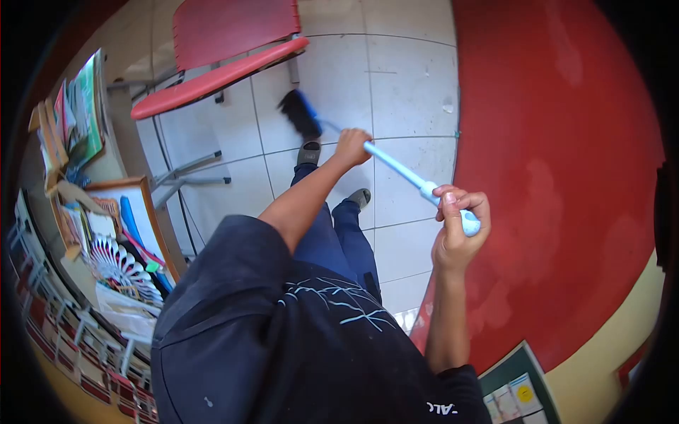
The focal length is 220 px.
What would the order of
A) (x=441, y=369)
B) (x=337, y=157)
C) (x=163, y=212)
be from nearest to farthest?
(x=441, y=369)
(x=337, y=157)
(x=163, y=212)

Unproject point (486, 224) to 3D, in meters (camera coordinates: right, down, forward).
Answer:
(0.185, 0.010, 0.229)

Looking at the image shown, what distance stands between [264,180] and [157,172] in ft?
2.304

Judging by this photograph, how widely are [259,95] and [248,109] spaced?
3.50 inches

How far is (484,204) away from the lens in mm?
227

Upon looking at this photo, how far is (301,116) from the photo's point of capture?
99.0 centimetres

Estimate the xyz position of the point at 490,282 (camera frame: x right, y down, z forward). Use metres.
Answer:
(0.859, 0.372, 0.974)

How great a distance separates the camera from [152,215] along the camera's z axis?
16.89 inches

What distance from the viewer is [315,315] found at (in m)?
0.226

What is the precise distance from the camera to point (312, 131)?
3.383 ft

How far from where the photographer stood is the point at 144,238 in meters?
0.460

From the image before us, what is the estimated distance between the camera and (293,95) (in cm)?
92.8

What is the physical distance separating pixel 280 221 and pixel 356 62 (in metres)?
0.990

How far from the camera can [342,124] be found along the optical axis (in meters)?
1.052

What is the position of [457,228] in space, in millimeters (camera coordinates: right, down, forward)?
(135, 13, 224)

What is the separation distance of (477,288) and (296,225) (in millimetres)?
1230

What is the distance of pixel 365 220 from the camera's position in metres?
1.399

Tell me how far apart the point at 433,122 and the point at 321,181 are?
1041mm

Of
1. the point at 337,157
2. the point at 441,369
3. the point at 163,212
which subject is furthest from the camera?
the point at 163,212

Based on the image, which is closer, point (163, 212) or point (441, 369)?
point (441, 369)

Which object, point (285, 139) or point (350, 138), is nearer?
point (350, 138)

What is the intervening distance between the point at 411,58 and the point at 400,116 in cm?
35.9
